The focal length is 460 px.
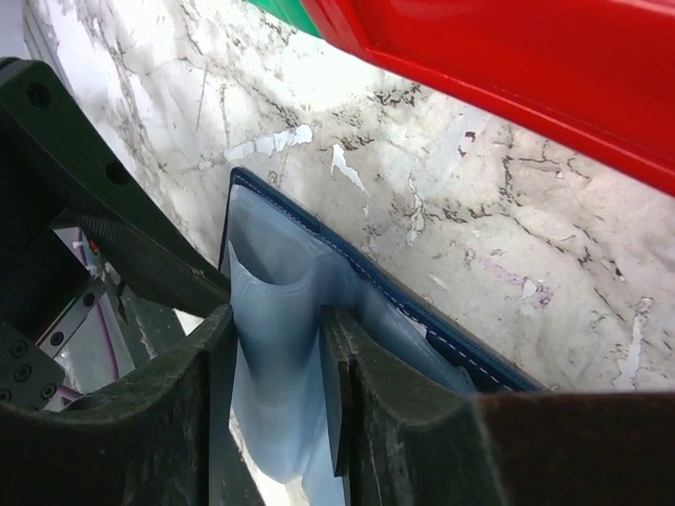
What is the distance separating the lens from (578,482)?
31mm

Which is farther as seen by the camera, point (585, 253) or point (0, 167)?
point (0, 167)

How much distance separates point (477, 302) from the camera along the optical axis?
0.114 meters

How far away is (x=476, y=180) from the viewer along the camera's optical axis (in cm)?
10.8

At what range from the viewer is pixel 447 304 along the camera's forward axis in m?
0.120

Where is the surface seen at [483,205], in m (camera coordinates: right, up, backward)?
(0.033, 0.011, -0.108)

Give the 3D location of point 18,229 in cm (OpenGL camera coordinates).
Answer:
(-10.7, 0.8, -14.4)

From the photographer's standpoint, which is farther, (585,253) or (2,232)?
(2,232)

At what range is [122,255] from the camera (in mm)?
158

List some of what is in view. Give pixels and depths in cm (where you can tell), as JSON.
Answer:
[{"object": "raised clear sleeve", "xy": [273, 284]}, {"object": "red wall", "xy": [590, 95], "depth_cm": 5.4}]

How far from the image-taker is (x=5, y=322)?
0.149m

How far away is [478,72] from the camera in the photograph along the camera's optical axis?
6.4cm

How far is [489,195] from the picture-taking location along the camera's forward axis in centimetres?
10.6

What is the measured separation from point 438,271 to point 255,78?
10.1cm

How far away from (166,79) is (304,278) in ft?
0.512

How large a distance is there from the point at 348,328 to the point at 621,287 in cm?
5.9

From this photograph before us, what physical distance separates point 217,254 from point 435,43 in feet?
0.567

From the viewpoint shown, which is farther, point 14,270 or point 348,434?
point 14,270
